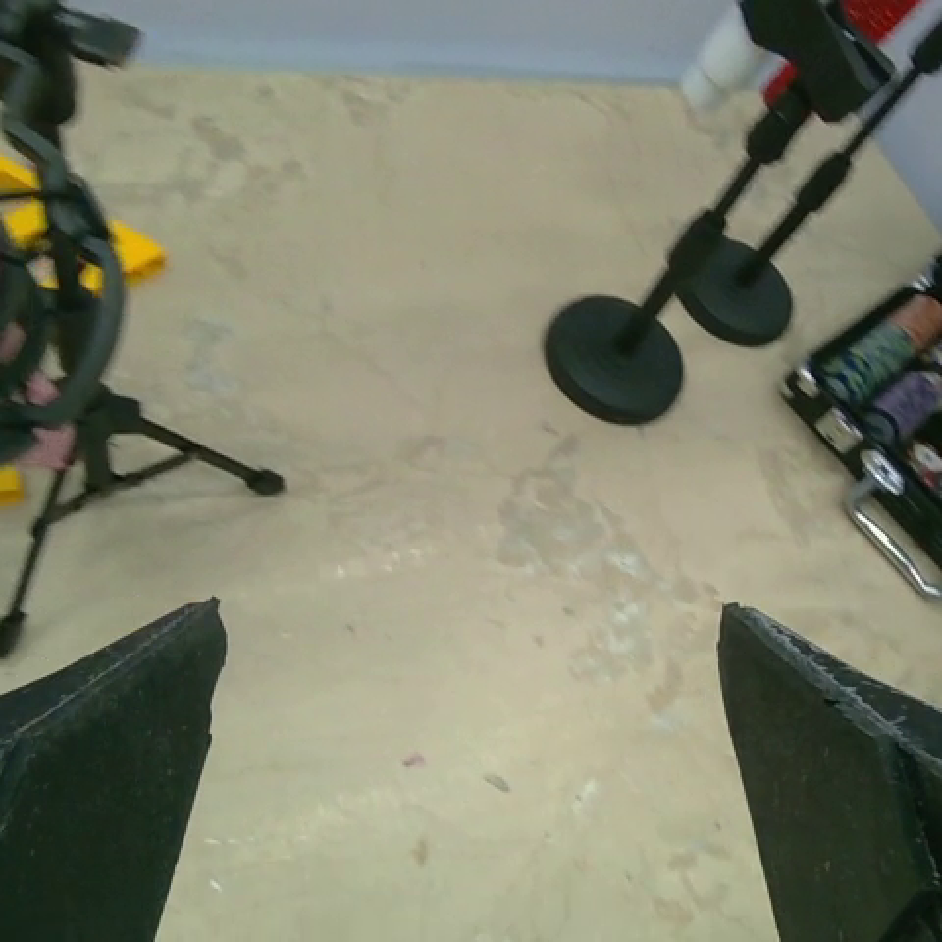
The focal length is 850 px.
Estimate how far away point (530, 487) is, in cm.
55.3
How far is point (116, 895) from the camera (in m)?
0.105
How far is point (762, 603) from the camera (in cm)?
57.1
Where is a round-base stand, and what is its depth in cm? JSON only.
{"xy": [621, 383], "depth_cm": 60.4}
